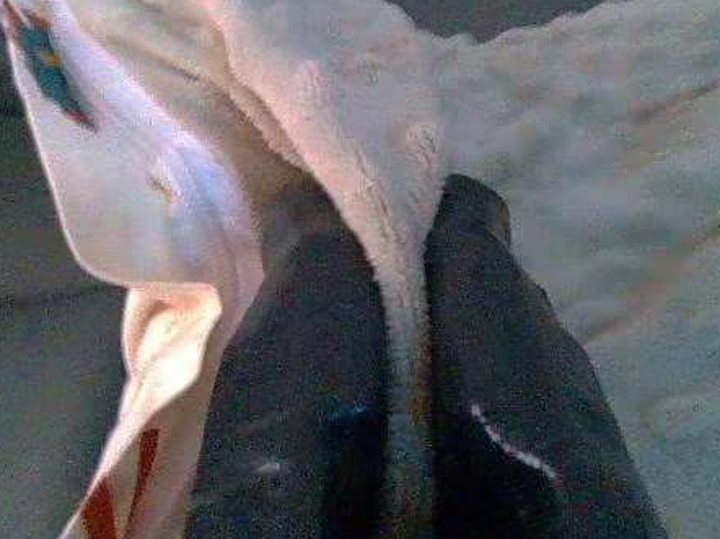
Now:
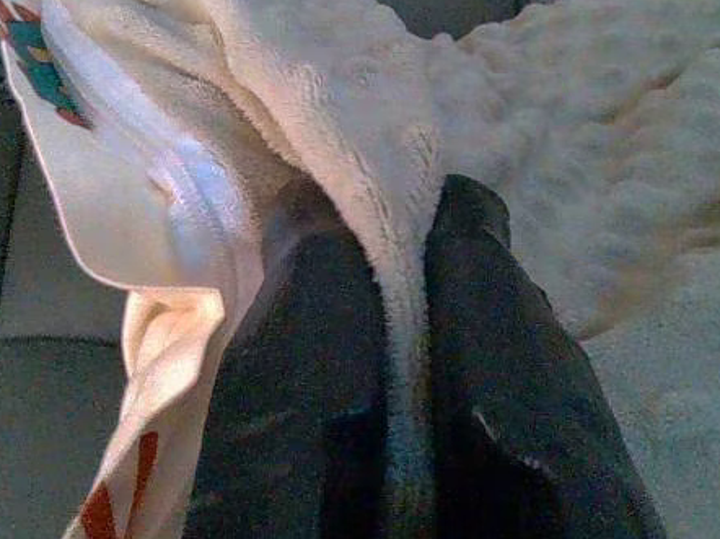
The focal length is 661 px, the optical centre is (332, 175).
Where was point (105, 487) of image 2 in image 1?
on the gripper
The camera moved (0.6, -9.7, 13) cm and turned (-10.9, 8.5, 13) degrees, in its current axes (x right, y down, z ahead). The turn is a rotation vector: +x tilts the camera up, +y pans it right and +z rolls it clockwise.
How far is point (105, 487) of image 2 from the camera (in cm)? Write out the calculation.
Same point in image 1: it moves with the camera, so can't triangulate
Depth by eye ≈ 9.0 cm
